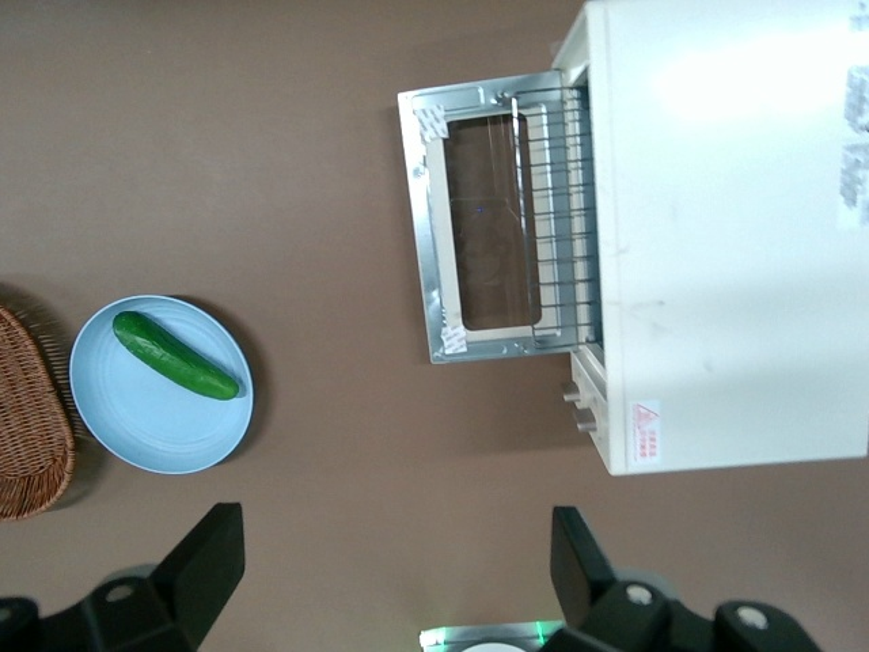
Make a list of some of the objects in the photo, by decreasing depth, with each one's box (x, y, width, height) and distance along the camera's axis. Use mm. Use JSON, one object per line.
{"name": "brown wicker basket", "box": [0, 306, 75, 214], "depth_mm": 660}
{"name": "light blue plate", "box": [71, 295, 183, 179], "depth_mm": 651}
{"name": "green cucumber", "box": [113, 311, 127, 90], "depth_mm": 597}
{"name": "white toaster oven", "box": [398, 0, 471, 474], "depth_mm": 375}

